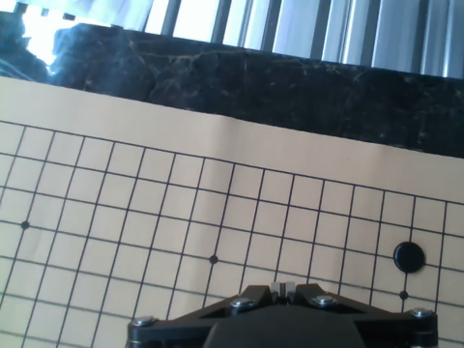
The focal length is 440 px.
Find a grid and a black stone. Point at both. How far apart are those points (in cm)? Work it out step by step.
Grid: at (131, 230), depth ≈ 31.2 cm
Black stone: at (409, 255), depth ≈ 31.0 cm
Gap across the image ≈ 19.8 cm
Depth gap = 31.2 - 31.0 = 0.2 cm
Distance = √(gap across the image² + depth gap²) = √(19.8² + 0.2²) = 19.8 cm
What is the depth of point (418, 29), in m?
0.354
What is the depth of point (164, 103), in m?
0.334
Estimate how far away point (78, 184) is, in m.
0.319
